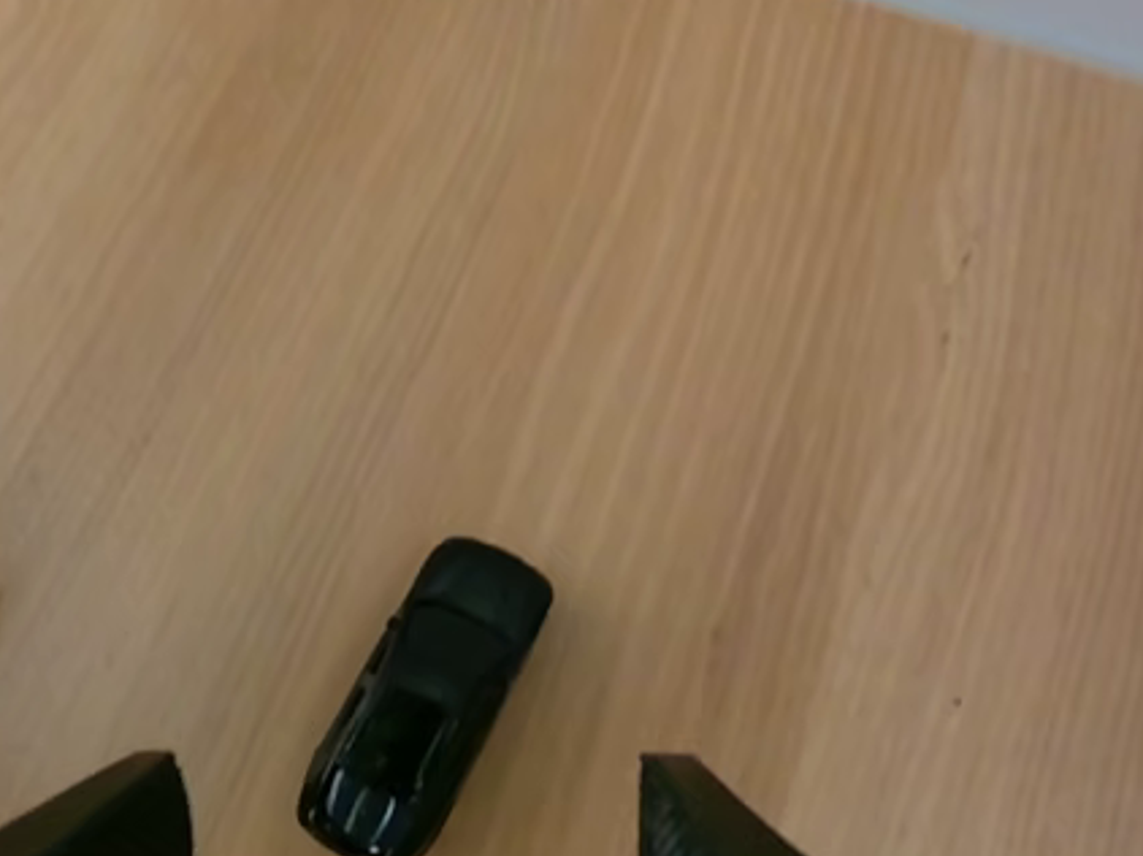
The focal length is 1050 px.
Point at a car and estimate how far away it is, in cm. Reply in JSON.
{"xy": [399, 751], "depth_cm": 19.6}
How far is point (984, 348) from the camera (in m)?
0.250
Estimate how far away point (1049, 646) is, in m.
0.227
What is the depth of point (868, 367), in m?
0.247
